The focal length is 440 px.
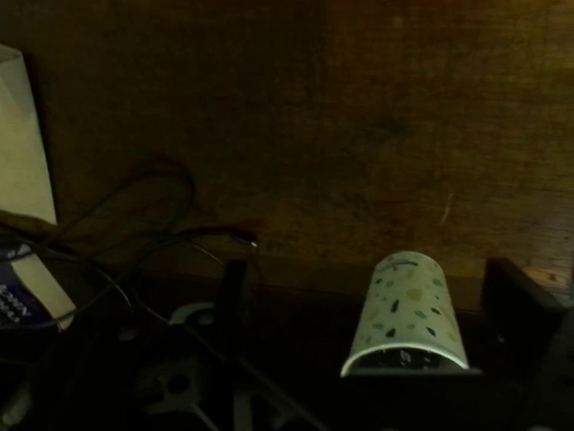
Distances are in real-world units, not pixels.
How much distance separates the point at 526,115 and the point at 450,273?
14.6 centimetres

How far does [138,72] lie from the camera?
343mm

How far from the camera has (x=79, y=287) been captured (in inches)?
20.63

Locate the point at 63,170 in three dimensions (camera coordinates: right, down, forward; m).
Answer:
(-0.217, -0.043, 0.425)

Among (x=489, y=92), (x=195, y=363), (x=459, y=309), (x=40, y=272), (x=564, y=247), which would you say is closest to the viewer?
(x=195, y=363)

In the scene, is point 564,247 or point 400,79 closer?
point 400,79

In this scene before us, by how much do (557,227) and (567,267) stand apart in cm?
4.1

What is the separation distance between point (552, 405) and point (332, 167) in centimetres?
28.4

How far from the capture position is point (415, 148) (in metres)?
0.323

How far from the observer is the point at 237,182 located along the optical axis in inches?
15.03

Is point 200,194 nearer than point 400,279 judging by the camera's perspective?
No

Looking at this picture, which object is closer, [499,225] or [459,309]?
[499,225]

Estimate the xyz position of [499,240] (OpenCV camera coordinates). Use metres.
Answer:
(0.169, 0.020, 0.350)

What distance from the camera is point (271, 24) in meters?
0.297

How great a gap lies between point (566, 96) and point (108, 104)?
0.339 meters

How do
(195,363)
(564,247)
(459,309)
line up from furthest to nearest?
(459,309) > (564,247) > (195,363)

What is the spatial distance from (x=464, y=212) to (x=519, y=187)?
1.64 inches

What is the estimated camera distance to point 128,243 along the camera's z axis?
0.460 meters

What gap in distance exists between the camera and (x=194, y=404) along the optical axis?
114 millimetres

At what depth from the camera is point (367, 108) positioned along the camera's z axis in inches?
12.43

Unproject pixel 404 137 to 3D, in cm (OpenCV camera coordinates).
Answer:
(8.6, -5.7, 32.1)

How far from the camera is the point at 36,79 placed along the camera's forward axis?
1.216 ft

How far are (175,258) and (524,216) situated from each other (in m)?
0.323
